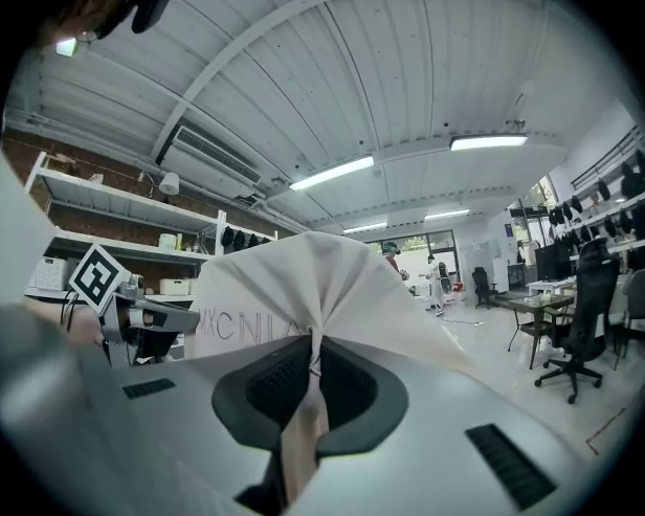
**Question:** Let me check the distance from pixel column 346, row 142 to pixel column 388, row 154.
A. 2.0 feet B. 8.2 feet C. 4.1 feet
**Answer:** A. 2.0 feet

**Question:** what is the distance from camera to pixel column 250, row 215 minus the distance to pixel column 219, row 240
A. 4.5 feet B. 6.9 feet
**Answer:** A. 4.5 feet

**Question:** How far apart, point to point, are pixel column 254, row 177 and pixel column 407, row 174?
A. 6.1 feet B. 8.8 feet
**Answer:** B. 8.8 feet

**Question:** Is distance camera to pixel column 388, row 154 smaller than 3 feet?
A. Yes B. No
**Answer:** B. No

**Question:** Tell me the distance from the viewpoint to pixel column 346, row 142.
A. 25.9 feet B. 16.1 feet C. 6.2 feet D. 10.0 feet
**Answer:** C. 6.2 feet

